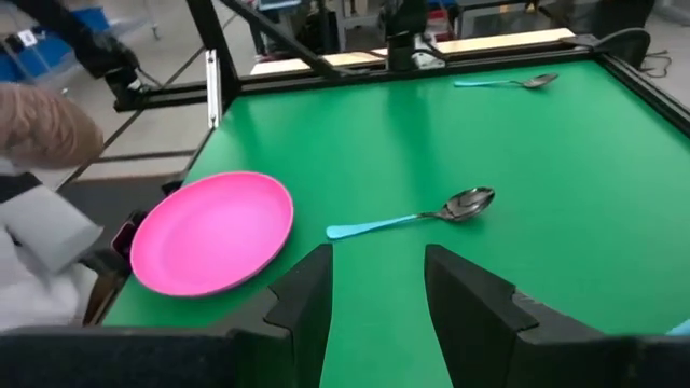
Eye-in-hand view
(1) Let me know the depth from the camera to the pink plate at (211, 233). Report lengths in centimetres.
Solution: 44.2 centimetres
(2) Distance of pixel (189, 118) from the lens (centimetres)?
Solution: 250.2 centimetres
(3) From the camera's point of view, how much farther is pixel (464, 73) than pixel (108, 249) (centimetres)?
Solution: 29.5 centimetres
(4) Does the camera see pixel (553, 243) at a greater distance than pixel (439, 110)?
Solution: nope
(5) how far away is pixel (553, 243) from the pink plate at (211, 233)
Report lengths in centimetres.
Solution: 40.0 centimetres
